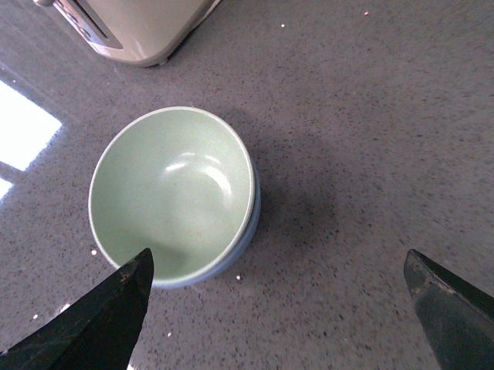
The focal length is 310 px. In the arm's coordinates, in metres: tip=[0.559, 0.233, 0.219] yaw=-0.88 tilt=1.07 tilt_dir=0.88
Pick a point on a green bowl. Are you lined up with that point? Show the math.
Green bowl: pixel (172, 190)
Spot straight below the gripper: (322, 316)
Offset right in the picture ≈ -0.126 m
Offset up in the picture ≈ 0.110 m
Picture right, in the arm's axes = (cos(yaw), sin(yaw)) = (cos(-0.88), sin(-0.88)) = (0.637, -0.771)
Picture up, in the arm's axes = (-sin(yaw), cos(yaw)) = (0.771, 0.637)
Move = offset right * picture right + offset up * picture up = -0.126 * (0.637, -0.771) + 0.110 * (0.771, 0.637) = (0.005, 0.167) m
Target = tip + move = (0.559, 0.233) + (0.005, 0.167) = (0.564, 0.400) m
Length of the move = sqrt(0.005^2 + 0.167^2) = 0.167 m
Lined up (within 0.02 m)? 0.167 >= 0.02, so no
